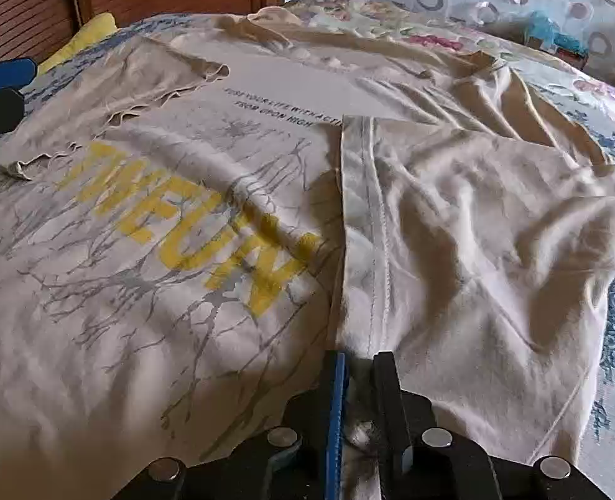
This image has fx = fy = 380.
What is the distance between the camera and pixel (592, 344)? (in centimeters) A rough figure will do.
11 cm
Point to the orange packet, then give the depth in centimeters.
Not in the image
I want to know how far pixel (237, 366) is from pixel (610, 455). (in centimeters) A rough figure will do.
15 cm
